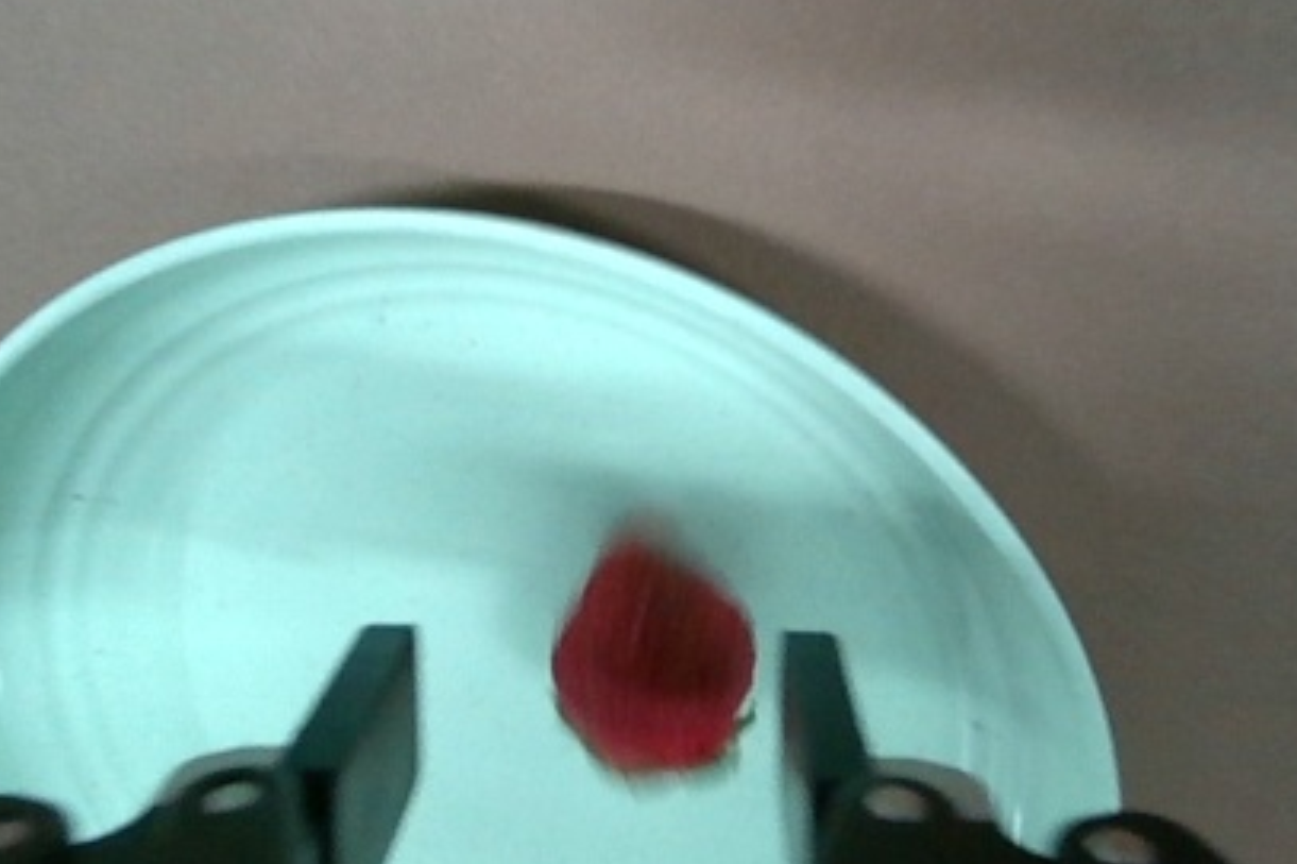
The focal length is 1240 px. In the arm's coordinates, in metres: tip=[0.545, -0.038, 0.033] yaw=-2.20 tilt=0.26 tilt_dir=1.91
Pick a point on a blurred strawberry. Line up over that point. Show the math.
Blurred strawberry: pixel (658, 661)
Spot straight below the gripper: (595, 742)
Offset right in the picture ~ 0.009 m
Offset up in the picture ~ 0.014 m
Picture right, in the arm's axes = (cos(yaw), sin(yaw)) = (cos(-2.20), sin(-2.20)) = (-0.589, -0.808)
Picture up, in the arm's axes = (-sin(yaw), cos(yaw)) = (0.808, -0.589)
Move = offset right * picture right + offset up * picture up = 0.009 * (-0.589, -0.808) + 0.014 * (0.808, -0.589) = (0.006, -0.016) m
Target = tip + move = (0.545, -0.038) + (0.006, -0.016) = (0.551, -0.054) m
Length of the move = sqrt(0.006**2 + (-0.016)**2) = 0.017 m
Already lined up (within 0.02 m)? 0.017 < 0.02, so yes
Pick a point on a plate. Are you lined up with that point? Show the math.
Plate: pixel (186, 454)
Spot straight below the gripper: (595, 742)
Offset right in the picture ~ -0.075 m
Offset up in the picture ~ 0.022 m
Picture right, in the arm's axes = (cos(yaw), sin(yaw)) = (cos(-2.20), sin(-2.20)) = (-0.589, -0.808)
Picture up, in the arm's axes = (-sin(yaw), cos(yaw)) = (0.808, -0.589)
Move = offset right * picture right + offset up * picture up = -0.075 * (-0.589, -0.808) + 0.022 * (0.808, -0.589) = (0.062, 0.048) m
Target = tip + move = (0.545, -0.038) + (0.062, 0.048) = (0.607, 0.010) m
Length of the move = sqrt(0.062**2 + 0.048**2) = 0.078 m
Lined up (within 0.02 m)? 0.078 >= 0.02, so no
